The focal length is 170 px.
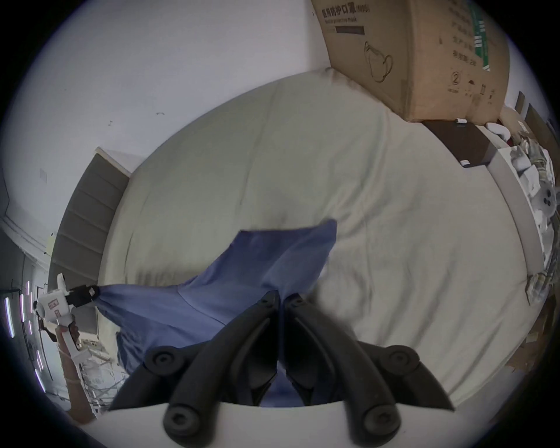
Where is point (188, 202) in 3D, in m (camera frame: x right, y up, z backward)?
(-0.231, 0.054, -0.375)

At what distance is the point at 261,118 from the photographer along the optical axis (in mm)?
436

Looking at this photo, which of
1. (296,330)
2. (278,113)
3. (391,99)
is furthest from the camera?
(278,113)

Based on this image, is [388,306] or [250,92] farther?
[250,92]

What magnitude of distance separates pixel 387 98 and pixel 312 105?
21.8 centimetres

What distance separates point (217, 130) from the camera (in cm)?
50.6

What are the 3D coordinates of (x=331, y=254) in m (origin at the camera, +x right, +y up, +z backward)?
(0.071, -0.042, -0.218)

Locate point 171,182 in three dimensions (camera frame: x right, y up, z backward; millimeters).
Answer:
(-361, 141, -466)

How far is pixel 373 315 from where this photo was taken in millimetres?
167

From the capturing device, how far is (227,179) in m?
0.355

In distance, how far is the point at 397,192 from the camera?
217mm

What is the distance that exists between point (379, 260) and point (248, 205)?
234mm

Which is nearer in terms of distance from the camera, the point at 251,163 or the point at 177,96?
the point at 251,163

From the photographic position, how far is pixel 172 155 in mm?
582

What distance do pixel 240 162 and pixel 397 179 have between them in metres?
0.330

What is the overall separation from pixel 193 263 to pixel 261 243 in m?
0.152

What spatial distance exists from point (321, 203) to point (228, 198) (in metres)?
0.188

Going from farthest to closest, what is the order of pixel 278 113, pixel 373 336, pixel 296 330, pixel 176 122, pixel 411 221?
pixel 176 122
pixel 278 113
pixel 411 221
pixel 373 336
pixel 296 330

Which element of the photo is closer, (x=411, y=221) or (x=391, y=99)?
(x=411, y=221)

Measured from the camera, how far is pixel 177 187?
1.419ft

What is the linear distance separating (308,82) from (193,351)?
0.766m

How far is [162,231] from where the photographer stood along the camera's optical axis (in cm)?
37.4

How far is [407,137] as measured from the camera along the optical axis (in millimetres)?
250
